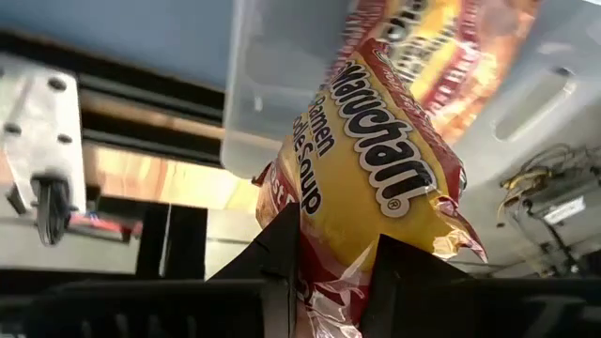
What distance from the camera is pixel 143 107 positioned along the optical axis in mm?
214

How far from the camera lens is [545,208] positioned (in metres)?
2.539

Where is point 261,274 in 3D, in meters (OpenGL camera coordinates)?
(-0.007, -0.021, -0.061)

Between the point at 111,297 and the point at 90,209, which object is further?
the point at 90,209

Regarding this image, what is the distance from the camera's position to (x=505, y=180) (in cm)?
222.9

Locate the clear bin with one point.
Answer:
(283,85)

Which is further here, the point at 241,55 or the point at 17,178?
the point at 17,178

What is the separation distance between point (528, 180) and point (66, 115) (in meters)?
2.816

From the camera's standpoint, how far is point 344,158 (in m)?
0.092

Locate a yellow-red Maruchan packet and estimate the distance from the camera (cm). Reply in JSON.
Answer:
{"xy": [376, 178], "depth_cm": 8.3}

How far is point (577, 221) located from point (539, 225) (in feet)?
1.011

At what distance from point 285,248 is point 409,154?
0.042 meters

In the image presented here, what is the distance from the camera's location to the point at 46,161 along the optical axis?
0.237 m

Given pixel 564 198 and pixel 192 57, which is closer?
pixel 192 57

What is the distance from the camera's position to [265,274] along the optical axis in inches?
2.39

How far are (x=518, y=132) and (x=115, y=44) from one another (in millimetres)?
266

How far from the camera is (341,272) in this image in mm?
79

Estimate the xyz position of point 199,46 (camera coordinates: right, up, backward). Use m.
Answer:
(-0.065, 0.081, -0.202)

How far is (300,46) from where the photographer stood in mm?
199
